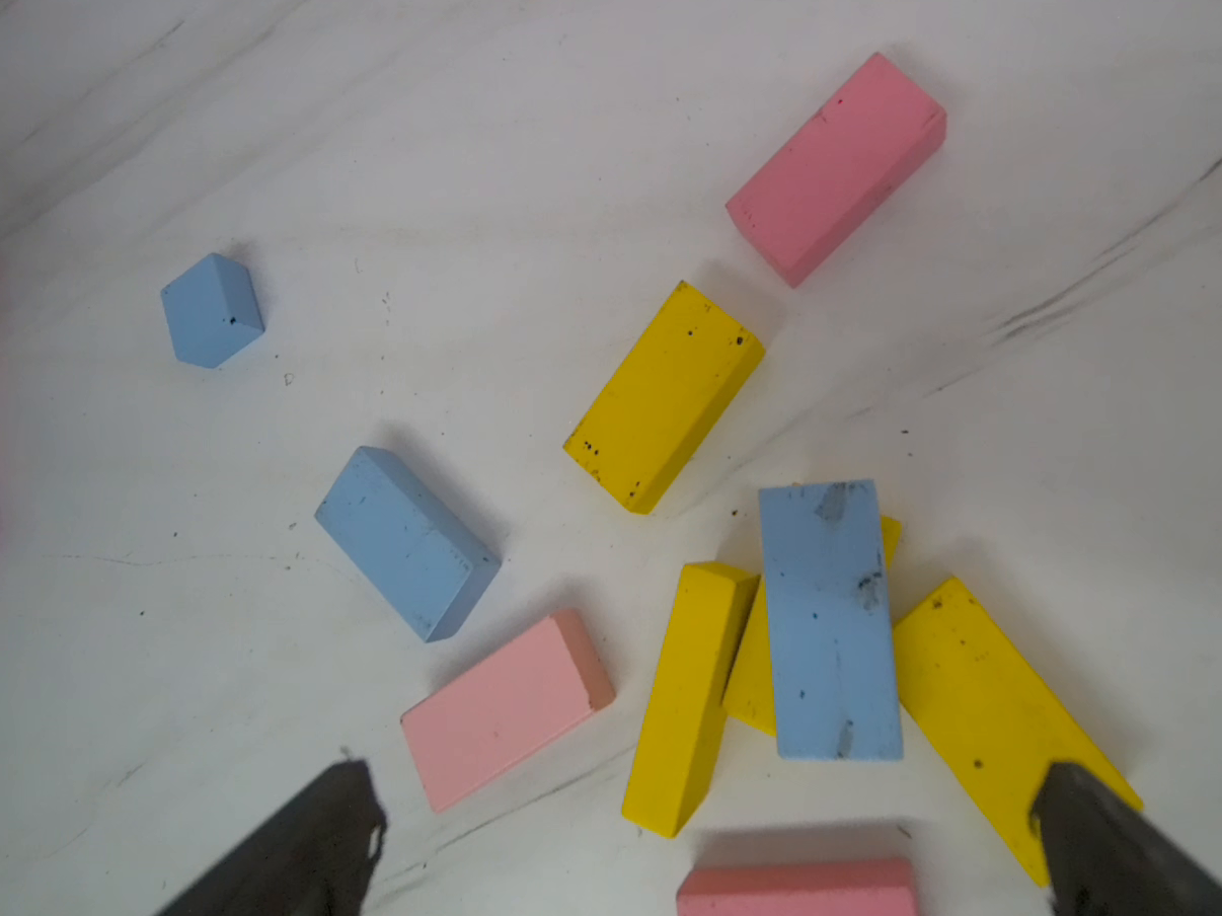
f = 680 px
In a swap of the pink block at (873, 133) and the blue brick at (211, 310), is the pink block at (873, 133)'s trip across the image toward the right or left?
left
Sorting detections by x ascending, would the blue block at (393, 526) come after or before an object sitting exactly at the image centre?
before
If a printer prints this photo starting from its top edge, which of the pink block at (873, 133) or the blue brick at (211, 310) gets printed first?
the pink block
Were the wrist camera rolled upside down about its lens axis, would the blue block at (393, 526) show up to the right or left of the pink block at (873, 133)?
right
